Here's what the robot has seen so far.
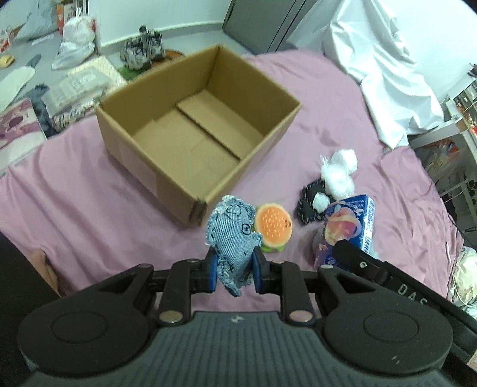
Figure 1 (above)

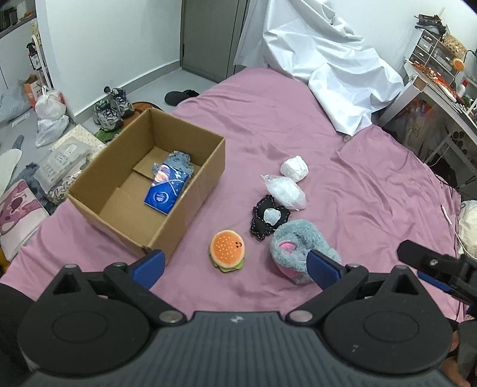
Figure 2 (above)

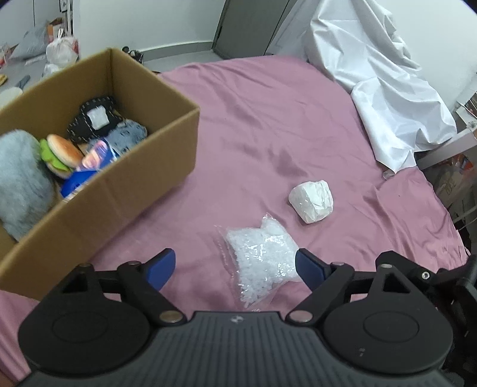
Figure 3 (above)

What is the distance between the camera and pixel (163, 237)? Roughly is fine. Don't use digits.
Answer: twenty centimetres
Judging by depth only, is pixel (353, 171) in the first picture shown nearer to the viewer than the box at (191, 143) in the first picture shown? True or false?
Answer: false
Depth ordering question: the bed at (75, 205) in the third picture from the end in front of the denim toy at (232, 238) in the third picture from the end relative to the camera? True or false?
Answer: false
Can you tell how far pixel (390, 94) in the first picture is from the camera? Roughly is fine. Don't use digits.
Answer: fifty-seven centimetres
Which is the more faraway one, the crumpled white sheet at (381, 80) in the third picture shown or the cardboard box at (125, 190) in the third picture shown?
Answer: the crumpled white sheet
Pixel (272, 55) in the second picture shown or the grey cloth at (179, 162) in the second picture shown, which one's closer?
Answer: the grey cloth at (179, 162) in the second picture shown
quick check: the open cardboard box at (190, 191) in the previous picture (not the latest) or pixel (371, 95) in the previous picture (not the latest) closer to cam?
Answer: the open cardboard box at (190, 191) in the previous picture (not the latest)
